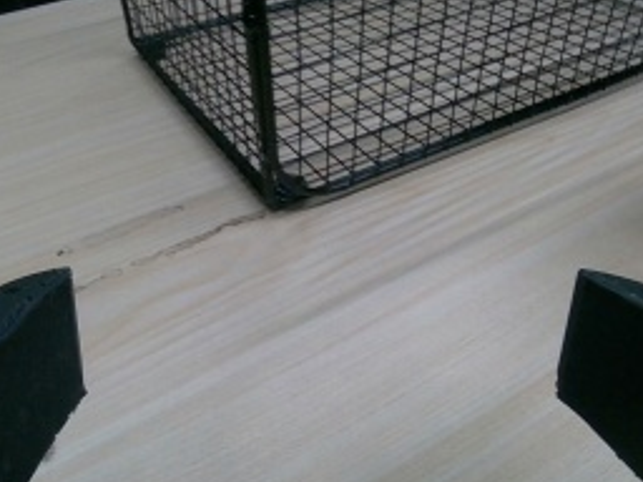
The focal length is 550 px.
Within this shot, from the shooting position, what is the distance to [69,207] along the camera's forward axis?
234mm

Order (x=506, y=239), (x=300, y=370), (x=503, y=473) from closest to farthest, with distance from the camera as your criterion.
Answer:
(x=503, y=473) → (x=300, y=370) → (x=506, y=239)

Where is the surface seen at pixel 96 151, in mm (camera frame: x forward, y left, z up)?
(266, 114, 45)

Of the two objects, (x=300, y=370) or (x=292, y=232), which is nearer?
(x=300, y=370)

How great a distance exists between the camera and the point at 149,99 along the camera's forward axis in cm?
30.7

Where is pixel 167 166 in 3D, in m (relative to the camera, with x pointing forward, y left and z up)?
(0.256, 0.074, 0.036)

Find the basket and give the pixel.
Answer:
[440, 56]

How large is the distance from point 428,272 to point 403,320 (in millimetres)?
25

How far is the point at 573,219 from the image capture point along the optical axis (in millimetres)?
230

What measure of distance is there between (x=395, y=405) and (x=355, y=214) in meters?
0.090

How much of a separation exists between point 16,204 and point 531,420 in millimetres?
223

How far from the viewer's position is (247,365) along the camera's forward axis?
0.174 meters

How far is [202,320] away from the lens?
0.617 ft

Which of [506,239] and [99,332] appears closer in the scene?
[99,332]

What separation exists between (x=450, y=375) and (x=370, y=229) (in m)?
0.072

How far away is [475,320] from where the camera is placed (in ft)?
0.626

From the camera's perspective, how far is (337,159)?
0.822 feet

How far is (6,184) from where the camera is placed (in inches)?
9.66
